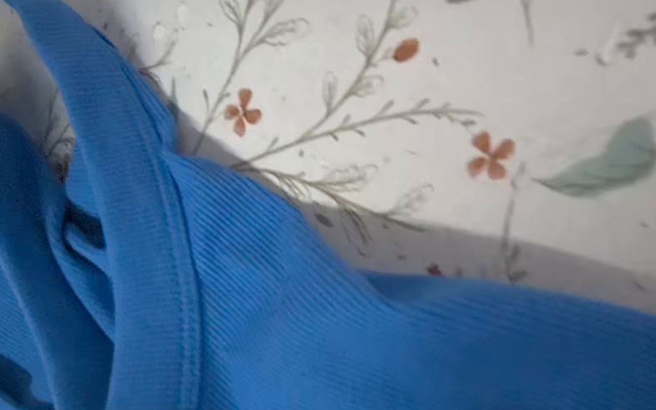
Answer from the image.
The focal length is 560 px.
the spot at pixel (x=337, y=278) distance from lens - 146 mm.
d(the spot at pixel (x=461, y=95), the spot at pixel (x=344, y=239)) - 50 mm.
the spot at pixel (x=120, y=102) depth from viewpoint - 195 mm.
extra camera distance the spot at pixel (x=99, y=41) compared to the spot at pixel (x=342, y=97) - 34 mm.
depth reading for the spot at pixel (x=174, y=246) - 175 mm.
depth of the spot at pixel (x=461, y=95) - 151 mm.
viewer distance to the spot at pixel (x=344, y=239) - 163 mm.
